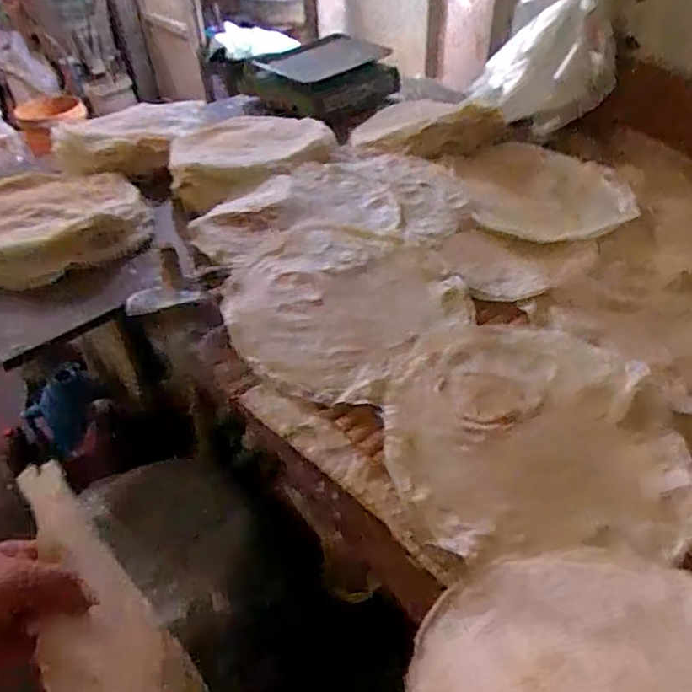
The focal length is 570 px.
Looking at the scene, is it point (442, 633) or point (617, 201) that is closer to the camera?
point (442, 633)

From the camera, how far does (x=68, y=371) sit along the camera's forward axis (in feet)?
4.808

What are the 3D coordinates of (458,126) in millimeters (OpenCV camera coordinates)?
(233, -452, 1163)

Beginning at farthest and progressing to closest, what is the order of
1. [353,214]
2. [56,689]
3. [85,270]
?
[85,270] → [353,214] → [56,689]

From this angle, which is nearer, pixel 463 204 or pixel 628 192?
pixel 463 204

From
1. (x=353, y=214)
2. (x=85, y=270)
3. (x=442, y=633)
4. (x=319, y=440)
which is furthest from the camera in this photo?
(x=85, y=270)

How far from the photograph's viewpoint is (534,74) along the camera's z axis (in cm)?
130.5

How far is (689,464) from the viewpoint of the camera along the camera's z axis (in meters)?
0.679

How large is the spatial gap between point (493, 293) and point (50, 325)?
754 millimetres

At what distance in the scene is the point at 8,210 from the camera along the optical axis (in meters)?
1.198

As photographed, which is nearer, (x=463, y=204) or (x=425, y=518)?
(x=425, y=518)

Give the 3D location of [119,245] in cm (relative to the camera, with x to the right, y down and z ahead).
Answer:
(-45.5, -20.2, 114.5)

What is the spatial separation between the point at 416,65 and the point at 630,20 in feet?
2.299

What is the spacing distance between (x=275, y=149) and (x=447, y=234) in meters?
0.452

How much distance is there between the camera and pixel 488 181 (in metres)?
1.118

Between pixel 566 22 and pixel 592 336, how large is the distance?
83.7 centimetres

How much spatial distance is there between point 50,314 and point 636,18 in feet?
4.348

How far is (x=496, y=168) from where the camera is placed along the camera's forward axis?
1165mm

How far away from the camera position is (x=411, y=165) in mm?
1127

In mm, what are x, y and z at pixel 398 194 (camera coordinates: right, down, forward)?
(99, -286, 1068)

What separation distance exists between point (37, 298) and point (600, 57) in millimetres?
1299

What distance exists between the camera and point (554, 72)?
128.3 centimetres

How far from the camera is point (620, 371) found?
76.0 cm
